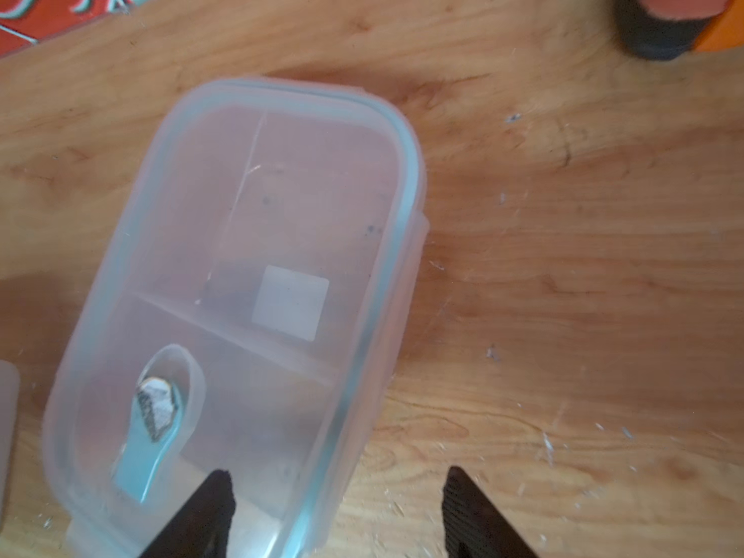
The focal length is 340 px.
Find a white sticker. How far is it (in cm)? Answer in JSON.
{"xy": [291, 303], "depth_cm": 20.5}
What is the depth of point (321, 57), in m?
0.23
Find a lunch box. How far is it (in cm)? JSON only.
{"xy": [251, 262], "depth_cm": 21.9}
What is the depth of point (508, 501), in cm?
15.2
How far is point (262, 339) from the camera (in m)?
0.21
